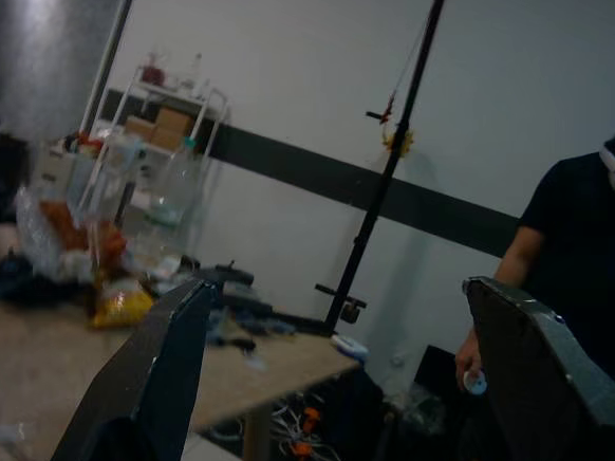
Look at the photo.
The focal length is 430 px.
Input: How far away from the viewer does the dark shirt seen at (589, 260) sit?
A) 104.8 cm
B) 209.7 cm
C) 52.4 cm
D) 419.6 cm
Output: A
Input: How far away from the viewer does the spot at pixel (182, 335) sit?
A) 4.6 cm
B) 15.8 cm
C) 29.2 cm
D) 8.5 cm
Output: D
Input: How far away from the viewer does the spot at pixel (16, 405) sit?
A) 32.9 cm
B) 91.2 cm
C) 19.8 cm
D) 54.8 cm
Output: A
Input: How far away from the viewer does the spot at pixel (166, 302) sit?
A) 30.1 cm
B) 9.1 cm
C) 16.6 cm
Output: B
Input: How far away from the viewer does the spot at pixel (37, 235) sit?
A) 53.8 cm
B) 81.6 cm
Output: A
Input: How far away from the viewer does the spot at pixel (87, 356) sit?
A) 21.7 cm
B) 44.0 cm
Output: B
